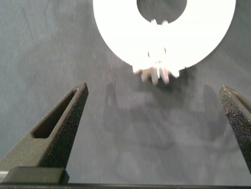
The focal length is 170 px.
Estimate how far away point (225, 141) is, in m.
0.186
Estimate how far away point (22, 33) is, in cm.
18.7
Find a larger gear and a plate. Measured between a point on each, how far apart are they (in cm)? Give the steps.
Larger gear: pixel (156, 71), depth ≈ 14.6 cm
Plate: pixel (118, 31), depth ≈ 17.3 cm
Difference in the image plane ≈ 5.6 cm
Depth difference = 17.3 - 14.6 = 2.7 cm
Total distance = √(difference in the image plane² + depth difference²) = √(5.6² + 2.7²) = 6.2 cm
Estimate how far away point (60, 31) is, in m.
0.184
